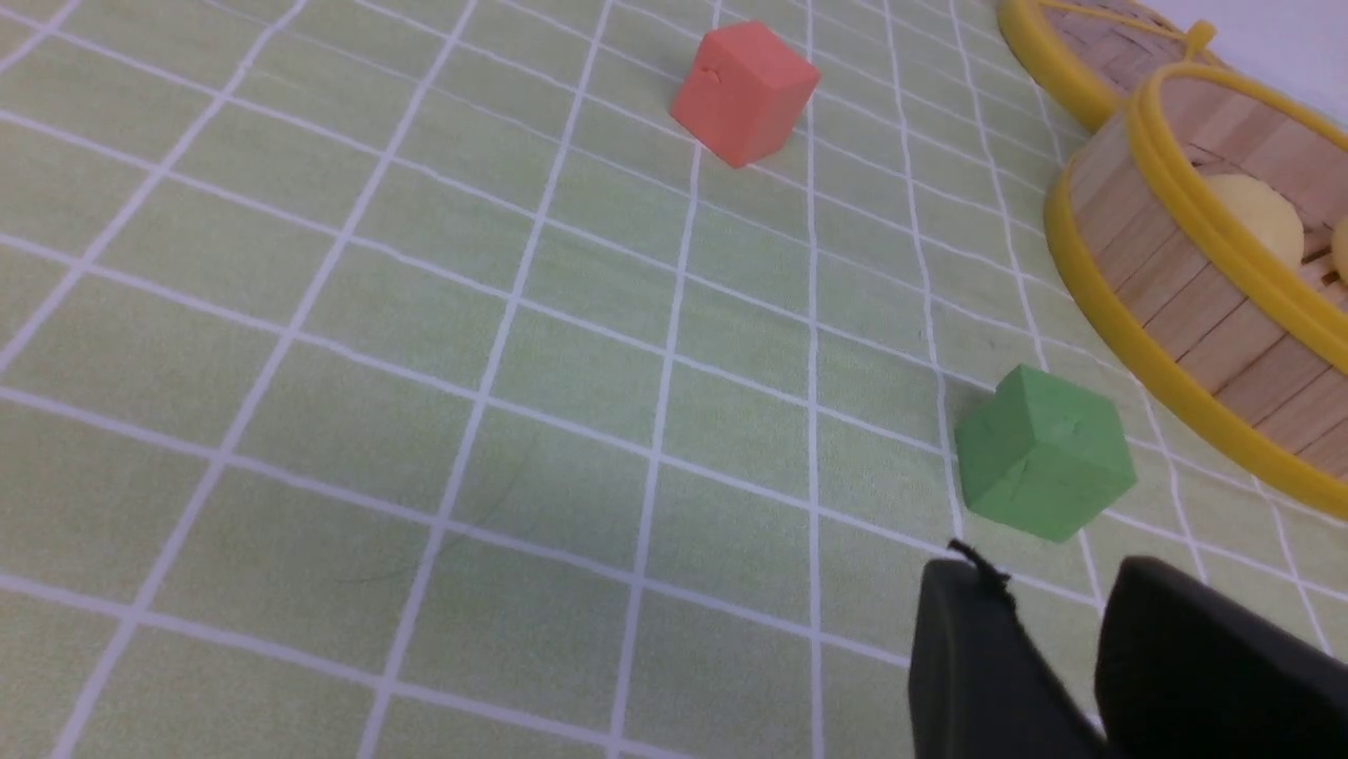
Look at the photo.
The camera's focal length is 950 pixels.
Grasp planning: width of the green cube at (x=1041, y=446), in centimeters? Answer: 5.4 centimeters.
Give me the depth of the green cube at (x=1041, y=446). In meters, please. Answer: 0.273 meters.
